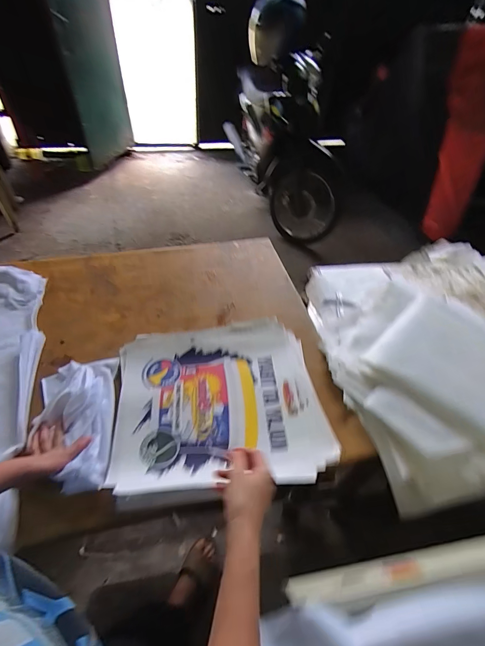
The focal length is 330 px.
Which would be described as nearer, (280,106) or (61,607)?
(61,607)

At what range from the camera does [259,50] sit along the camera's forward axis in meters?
1.79

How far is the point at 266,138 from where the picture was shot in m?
2.37

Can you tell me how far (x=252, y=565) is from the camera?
1.135 feet

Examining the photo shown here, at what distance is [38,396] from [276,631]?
0.63m

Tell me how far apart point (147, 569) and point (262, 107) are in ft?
9.04

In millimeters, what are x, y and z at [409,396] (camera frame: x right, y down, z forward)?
(351, 154, 694)

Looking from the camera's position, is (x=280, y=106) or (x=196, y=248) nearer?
(x=196, y=248)

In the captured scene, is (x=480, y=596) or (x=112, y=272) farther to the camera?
(x=112, y=272)

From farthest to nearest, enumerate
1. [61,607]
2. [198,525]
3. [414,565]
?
1. [198,525]
2. [414,565]
3. [61,607]

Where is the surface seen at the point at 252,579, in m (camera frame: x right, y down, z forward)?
(0.010, 0.262, 0.337)

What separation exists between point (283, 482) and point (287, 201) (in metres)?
2.04

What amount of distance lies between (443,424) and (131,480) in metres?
0.60

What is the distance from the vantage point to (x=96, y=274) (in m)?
0.96

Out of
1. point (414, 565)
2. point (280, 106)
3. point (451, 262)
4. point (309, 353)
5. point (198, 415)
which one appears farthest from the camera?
point (280, 106)

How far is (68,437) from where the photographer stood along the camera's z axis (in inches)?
24.97

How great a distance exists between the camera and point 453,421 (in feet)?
2.15

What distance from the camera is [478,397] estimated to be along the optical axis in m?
0.67

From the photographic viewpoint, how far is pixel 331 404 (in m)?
0.73

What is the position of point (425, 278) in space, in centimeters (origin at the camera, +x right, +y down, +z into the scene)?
(61.9, -15.0, 111.5)

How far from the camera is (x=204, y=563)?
100.9cm

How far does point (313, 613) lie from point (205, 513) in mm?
942

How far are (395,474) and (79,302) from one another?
85.7 centimetres
